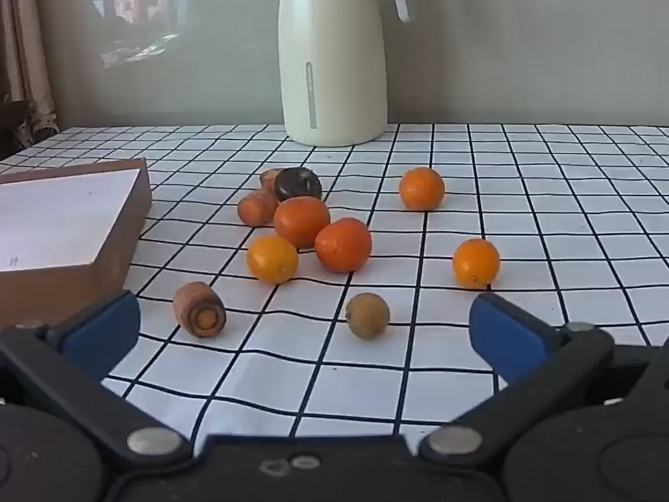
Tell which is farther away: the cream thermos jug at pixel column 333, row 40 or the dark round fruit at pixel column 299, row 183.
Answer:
the cream thermos jug
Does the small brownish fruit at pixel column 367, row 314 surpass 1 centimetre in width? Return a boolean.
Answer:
true
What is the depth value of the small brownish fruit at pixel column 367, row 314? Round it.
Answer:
approx. 27 centimetres
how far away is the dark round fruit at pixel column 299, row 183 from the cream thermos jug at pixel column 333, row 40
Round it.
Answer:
approx. 21 centimetres
